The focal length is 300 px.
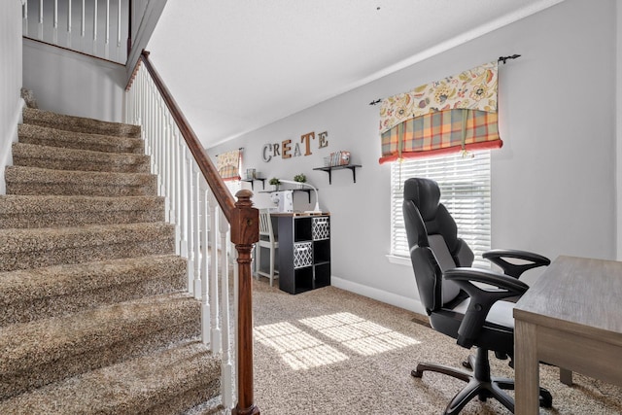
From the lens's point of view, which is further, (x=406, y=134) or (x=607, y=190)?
(x=406, y=134)

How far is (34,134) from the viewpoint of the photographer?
224 cm

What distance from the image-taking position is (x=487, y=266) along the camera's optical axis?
242 cm

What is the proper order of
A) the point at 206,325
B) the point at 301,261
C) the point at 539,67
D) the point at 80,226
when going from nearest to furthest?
the point at 206,325
the point at 80,226
the point at 539,67
the point at 301,261

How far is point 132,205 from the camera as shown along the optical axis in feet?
6.67

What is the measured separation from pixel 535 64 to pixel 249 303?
2.49m

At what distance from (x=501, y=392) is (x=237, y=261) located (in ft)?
4.70

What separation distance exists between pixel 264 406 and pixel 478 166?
231 cm

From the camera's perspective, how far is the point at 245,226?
3.77 ft

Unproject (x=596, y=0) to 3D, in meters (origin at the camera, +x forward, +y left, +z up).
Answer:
(1.87, -1.78, 1.29)

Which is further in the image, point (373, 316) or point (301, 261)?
point (301, 261)

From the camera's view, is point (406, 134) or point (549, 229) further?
point (406, 134)

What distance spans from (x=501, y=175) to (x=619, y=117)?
712 mm

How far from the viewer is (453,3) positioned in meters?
2.03

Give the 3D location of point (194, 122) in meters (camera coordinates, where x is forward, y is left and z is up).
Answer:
(4.96, 1.92, 1.40)

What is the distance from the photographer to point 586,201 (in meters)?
1.92

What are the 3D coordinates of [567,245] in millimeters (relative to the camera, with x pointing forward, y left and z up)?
(2006, -1708, -253)

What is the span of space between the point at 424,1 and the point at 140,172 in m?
2.47

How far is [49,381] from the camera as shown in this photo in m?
1.14

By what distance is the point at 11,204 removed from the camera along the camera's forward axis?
1.62m

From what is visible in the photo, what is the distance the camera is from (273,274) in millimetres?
3875

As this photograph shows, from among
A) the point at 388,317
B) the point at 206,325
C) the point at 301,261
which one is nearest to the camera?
the point at 206,325

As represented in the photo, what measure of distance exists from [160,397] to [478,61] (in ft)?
9.77
